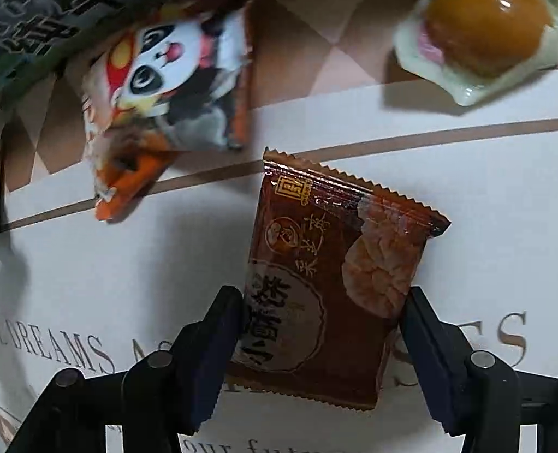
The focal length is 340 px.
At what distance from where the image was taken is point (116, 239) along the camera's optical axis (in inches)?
5.57

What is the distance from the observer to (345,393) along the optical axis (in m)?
0.10

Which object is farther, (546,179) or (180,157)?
(180,157)

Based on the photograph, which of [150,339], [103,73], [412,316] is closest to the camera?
[412,316]

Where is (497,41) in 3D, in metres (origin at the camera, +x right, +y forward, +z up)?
(0.063, 0.073, 0.055)

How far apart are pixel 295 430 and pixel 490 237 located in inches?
4.67

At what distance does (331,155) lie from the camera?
109 millimetres

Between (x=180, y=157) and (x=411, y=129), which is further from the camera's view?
(x=180, y=157)

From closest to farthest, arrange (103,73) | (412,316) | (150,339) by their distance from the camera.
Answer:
(412,316)
(103,73)
(150,339)

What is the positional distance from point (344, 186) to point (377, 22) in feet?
0.20

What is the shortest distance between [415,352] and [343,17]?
0.11 m

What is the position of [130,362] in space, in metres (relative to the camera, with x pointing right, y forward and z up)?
(-0.080, 0.156, -0.072)

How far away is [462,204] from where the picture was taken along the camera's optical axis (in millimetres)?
100

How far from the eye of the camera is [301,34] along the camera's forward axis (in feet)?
0.34

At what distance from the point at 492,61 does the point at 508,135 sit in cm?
2.7

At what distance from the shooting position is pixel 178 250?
0.13m

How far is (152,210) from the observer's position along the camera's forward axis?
133 mm

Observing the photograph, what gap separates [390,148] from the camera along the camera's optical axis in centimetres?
10.3

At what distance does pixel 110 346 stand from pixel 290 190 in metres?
0.14

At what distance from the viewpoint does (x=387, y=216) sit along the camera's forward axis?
0.09 m

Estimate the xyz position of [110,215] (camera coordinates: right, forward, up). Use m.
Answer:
(-0.075, 0.137, 0.004)

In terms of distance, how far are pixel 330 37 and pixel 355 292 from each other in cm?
8.4
